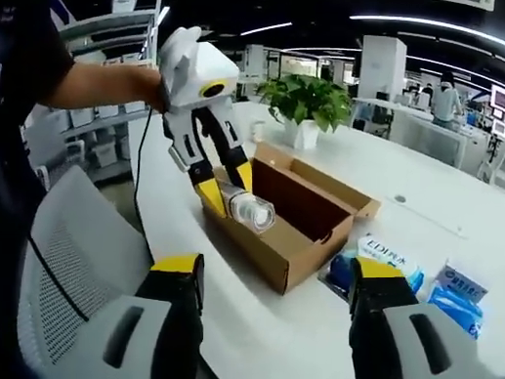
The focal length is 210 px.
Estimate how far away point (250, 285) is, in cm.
28.3
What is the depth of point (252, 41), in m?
5.67
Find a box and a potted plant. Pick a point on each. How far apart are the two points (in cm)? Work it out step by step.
Box: at (316, 207), depth ≈ 38.3 cm
Potted plant: at (312, 105), depth ≈ 72.8 cm
Difference across the image ≈ 30.0 cm
Depth difference = 72.8 − 38.3 = 34.5 cm
Total distance = √(difference across the image² + depth difference²) = √(30.0² + 34.5²) = 45.7 cm
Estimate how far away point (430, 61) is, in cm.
434.6
